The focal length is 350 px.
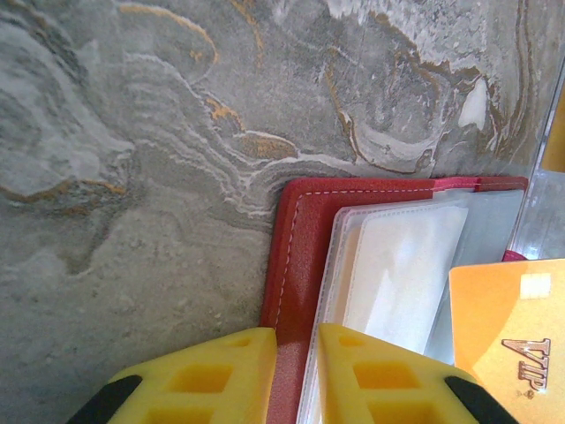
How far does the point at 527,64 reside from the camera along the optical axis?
144 mm

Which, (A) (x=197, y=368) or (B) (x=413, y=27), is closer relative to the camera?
(A) (x=197, y=368)

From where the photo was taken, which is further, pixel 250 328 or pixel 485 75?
pixel 485 75

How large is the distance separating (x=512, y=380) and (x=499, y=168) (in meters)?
0.091

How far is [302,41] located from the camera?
0.072 m

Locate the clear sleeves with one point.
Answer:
(396, 257)

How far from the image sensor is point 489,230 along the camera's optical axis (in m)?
0.154

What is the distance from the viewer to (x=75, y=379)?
64mm

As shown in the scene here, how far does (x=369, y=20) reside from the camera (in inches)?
3.21

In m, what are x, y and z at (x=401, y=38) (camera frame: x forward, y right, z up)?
(0.090, 0.030, 0.046)

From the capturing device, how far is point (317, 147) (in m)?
0.084

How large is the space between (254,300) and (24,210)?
0.171 ft

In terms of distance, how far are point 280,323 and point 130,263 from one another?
0.135 feet

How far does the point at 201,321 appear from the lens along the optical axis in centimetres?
7.8

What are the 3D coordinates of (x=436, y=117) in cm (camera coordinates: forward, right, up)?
(11.3, 4.9, 3.1)

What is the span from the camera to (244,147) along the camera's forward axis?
7.1 cm

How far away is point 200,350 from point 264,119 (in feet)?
0.166

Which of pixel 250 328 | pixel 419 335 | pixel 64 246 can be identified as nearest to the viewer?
pixel 64 246
